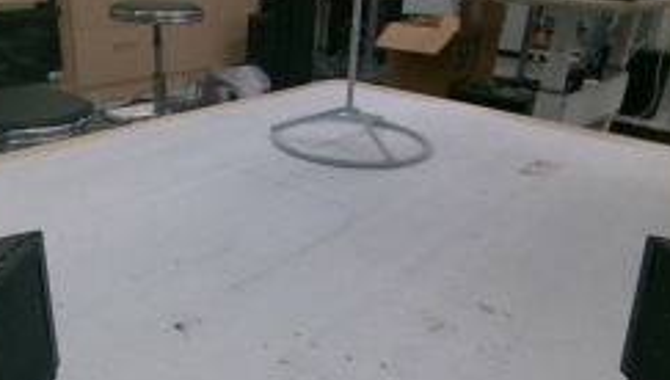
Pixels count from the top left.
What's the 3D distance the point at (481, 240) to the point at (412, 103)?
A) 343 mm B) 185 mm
A
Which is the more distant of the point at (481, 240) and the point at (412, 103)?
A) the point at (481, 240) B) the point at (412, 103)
B
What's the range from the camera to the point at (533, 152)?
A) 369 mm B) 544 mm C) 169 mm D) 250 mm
B
